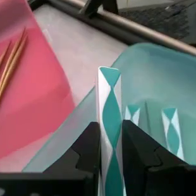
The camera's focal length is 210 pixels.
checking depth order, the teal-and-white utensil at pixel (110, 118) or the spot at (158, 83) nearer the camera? The teal-and-white utensil at pixel (110, 118)
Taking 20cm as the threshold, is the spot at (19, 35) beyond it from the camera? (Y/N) Y
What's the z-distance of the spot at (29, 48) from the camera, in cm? 33.4cm
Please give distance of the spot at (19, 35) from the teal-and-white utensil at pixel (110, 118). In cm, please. 32.6cm
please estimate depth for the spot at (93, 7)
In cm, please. 32.6cm
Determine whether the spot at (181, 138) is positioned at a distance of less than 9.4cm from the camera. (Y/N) N
